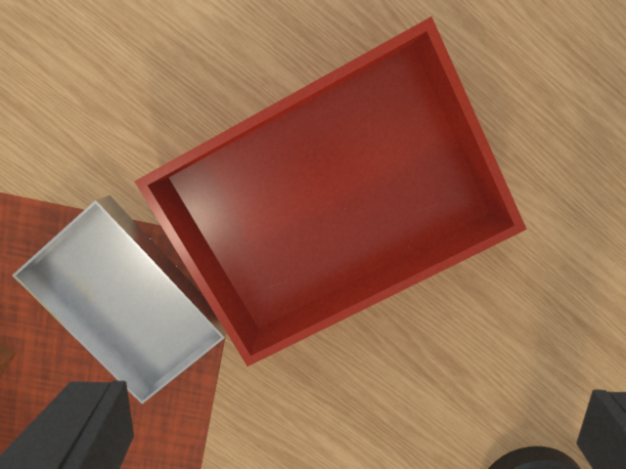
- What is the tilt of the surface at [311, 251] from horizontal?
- 0°
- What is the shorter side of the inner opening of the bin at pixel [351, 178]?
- 13 cm
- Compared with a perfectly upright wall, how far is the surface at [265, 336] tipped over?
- 0°
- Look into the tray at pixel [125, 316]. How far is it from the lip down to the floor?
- 2 cm
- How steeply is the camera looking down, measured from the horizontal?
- 77°
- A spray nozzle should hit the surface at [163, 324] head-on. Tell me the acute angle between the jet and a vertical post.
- 0°
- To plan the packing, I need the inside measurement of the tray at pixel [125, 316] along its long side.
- 13 cm
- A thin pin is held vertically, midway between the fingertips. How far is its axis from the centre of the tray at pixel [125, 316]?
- 17 cm
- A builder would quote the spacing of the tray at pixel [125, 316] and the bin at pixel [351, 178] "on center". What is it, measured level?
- 17 cm
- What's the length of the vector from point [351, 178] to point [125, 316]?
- 20 cm
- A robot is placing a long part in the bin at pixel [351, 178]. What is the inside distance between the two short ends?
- 19 cm
